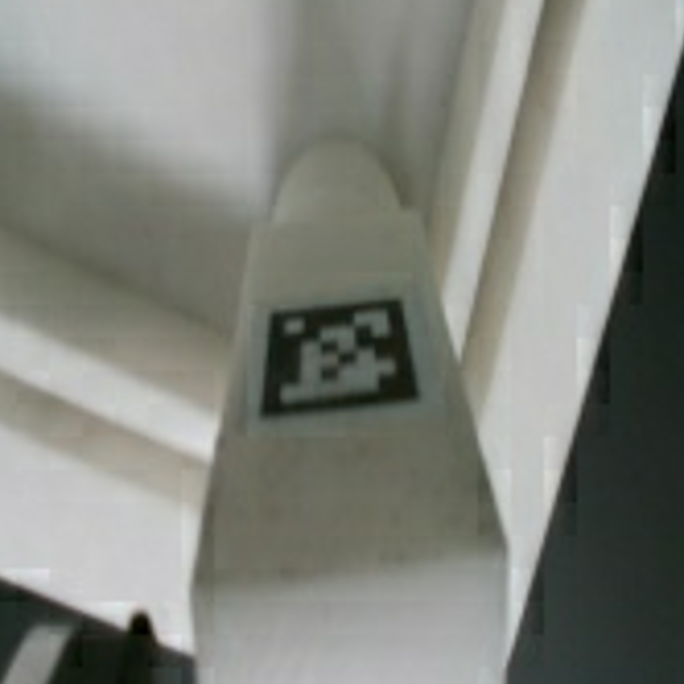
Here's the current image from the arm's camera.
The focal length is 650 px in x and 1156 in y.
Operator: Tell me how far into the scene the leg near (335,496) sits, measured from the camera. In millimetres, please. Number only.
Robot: 72
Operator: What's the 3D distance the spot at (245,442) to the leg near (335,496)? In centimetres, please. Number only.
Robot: 1.3
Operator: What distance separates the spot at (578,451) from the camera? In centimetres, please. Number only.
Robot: 17.3
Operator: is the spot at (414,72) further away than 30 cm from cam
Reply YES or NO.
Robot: NO.
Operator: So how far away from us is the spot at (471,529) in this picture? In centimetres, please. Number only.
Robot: 6.7
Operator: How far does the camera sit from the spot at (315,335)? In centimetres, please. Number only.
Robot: 9.4
